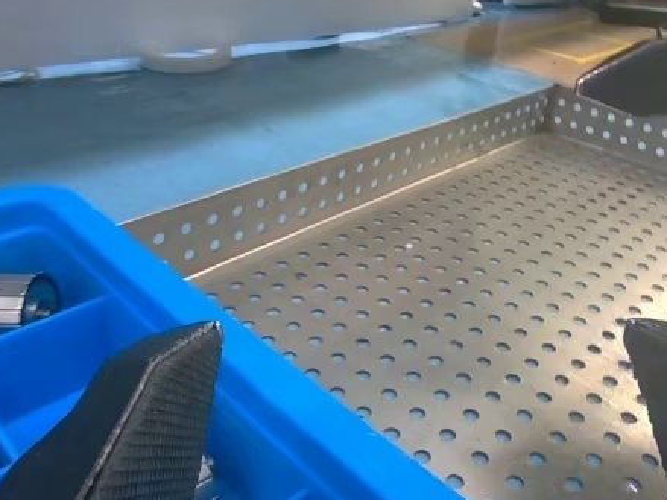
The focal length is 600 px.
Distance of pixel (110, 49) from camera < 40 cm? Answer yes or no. No.
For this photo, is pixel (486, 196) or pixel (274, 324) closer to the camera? pixel (274, 324)
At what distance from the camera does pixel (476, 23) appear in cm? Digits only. 88.0
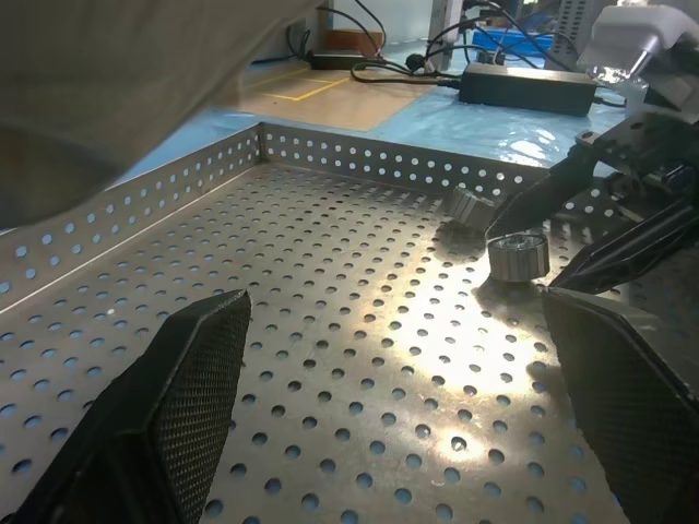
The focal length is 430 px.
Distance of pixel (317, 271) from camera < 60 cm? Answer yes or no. Yes.
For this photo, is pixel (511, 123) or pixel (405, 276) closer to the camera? pixel (405, 276)
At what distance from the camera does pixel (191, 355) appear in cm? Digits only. 7.1
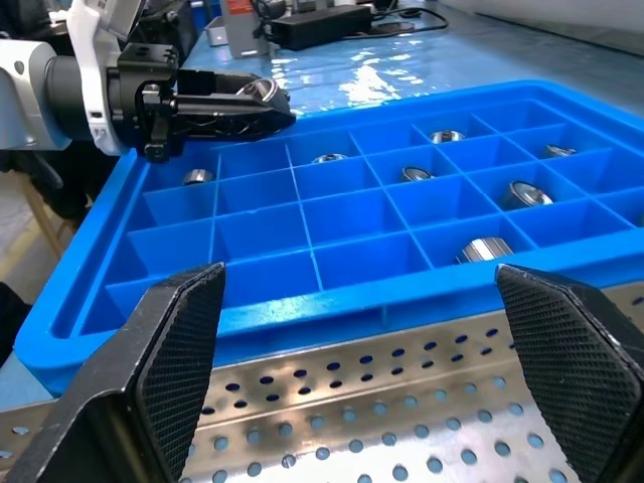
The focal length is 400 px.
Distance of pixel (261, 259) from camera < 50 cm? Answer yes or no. Yes.
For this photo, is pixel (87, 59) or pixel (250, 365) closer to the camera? pixel (250, 365)
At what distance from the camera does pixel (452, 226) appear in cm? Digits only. 21.8
